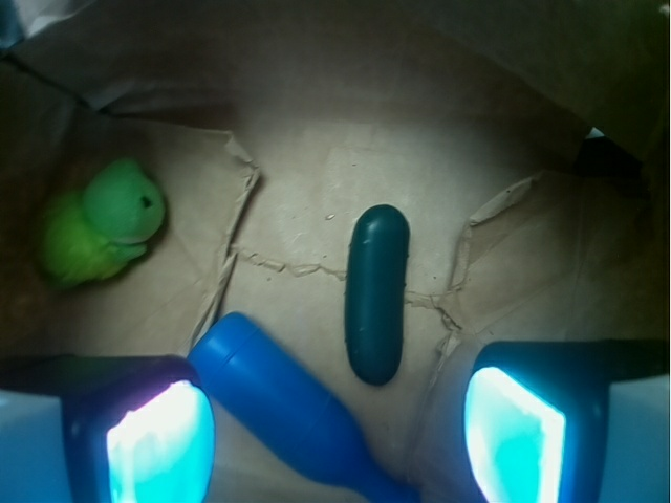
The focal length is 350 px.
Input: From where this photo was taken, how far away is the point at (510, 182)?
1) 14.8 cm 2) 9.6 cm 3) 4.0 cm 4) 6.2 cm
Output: 1)
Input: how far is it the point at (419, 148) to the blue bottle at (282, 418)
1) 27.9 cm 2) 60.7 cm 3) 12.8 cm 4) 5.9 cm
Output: 3)
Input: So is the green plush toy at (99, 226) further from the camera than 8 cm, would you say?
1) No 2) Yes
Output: 2)
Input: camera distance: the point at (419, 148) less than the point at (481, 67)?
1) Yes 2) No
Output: 2)
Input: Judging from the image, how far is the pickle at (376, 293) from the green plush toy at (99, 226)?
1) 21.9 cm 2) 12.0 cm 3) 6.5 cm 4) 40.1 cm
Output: 2)
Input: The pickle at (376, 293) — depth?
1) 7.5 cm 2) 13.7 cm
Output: 2)
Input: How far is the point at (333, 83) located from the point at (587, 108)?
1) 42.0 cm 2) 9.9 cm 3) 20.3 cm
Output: 2)
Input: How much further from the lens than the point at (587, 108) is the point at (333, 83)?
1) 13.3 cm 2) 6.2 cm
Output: 2)
